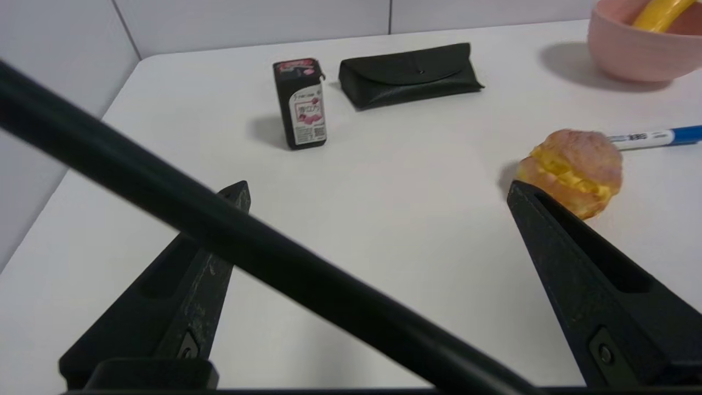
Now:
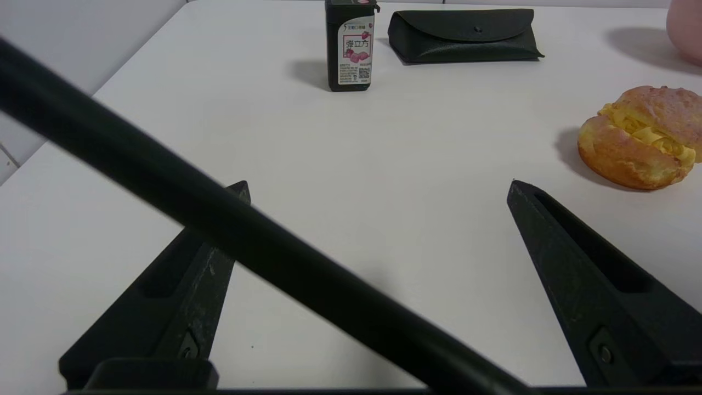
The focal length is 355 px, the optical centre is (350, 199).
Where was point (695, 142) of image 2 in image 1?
[608, 180]
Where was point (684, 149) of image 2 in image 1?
[600, 188]
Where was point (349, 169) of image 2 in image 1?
[314, 235]
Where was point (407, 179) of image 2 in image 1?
[368, 239]
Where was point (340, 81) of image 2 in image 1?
[298, 141]
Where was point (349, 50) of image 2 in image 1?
[302, 115]
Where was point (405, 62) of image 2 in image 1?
[357, 109]
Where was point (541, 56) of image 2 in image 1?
[481, 87]
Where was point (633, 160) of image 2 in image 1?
[561, 199]
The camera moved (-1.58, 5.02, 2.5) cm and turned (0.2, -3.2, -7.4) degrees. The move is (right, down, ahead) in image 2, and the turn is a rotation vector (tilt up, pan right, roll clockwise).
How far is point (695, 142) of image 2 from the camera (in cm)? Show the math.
Same point in image 1: (608, 180)
Lens distortion: small
Without the rotation = (608, 180) rotated by (-0.2, 3.2, 7.4) degrees = (640, 217)
Parallax in y = 217 − 142 = 75 px
Pixels from centre = 217 − 199 = 18 px
Depth = (focal length × move down − pixels from centre × move ahead) / parallax = (355 × 5.02 − 18 × 2.5) / 75 = (1782.1 − 45) / 75 = 1737.1 / 75 = 23.2 cm
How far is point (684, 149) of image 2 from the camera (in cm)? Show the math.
Same point in image 1: (600, 188)
Lens distortion: small
Without the rotation = (600, 188) rotated by (-0.2, 3.2, 7.4) degrees = (630, 224)
Parallax in y = 224 − 149 = 75 px
Pixels from centre = 224 − 199 = 25 px
Depth = (focal length × move down − pixels from centre × move ahead) / parallax = (355 × 5.02 − 25 × 2.5) / 75 = (1782.1 − 62.5) / 75 = 1719.6 / 75 = 22.9 cm
